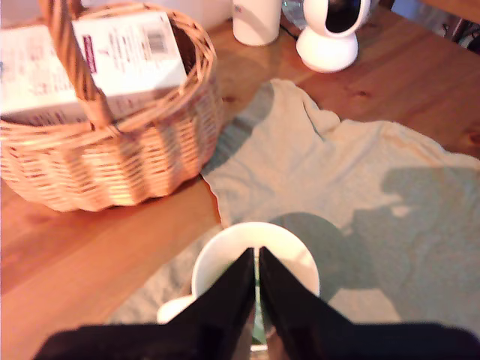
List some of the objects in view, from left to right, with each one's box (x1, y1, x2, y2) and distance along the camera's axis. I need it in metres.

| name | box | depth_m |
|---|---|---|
| wicker basket | [1, 0, 224, 212] | 0.264 |
| white cardboard box | [1, 12, 186, 125] | 0.284 |
| white cup | [158, 222, 320, 339] | 0.236 |
| beige cloth | [202, 80, 480, 334] | 0.328 |
| white cup | [232, 0, 282, 46] | 0.476 |
| white security camera | [296, 0, 370, 73] | 0.438 |

